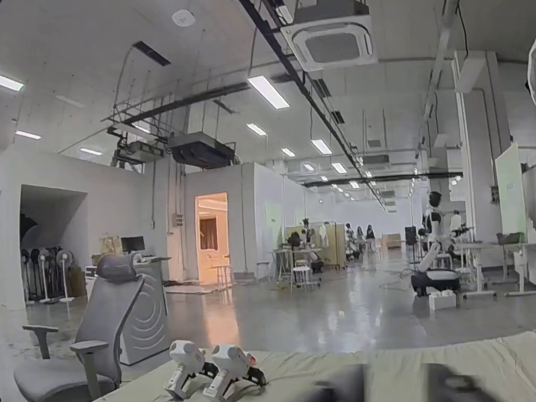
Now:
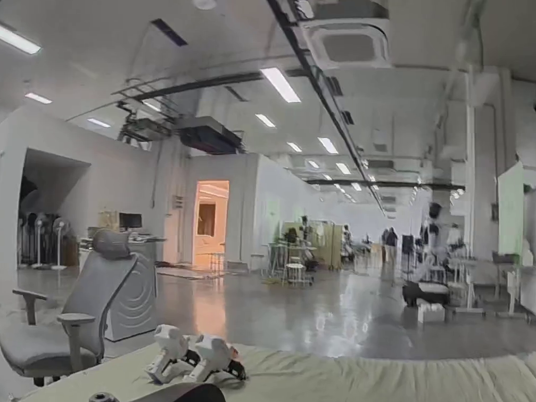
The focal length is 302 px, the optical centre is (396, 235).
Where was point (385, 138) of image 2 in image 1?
[378, 133]
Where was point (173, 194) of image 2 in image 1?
[172, 213]
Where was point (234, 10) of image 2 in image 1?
[213, 22]
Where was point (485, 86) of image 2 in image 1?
[472, 71]
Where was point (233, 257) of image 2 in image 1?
[239, 268]
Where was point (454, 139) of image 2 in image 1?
[446, 126]
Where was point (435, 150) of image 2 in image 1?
[428, 140]
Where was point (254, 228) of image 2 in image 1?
[257, 237]
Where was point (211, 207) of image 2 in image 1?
[211, 221]
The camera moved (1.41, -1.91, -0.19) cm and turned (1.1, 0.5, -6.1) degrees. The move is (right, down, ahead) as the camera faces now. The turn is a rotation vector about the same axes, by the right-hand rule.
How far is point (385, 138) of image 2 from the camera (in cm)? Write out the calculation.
Match in image 1: (378, 133)
Lens distortion: small
With the camera's turn undone = (378, 133) rotated by (-1.1, -0.5, 6.1) degrees = (386, 138)
Disparity in x = 386 - 385 = 1 px, too small to triangulate
Depth by eye ≈ 841.8 cm
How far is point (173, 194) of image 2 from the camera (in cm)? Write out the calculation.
Match in image 1: (172, 213)
Lens distortion: too large to triangulate
Depth by eye ≈ 616.6 cm
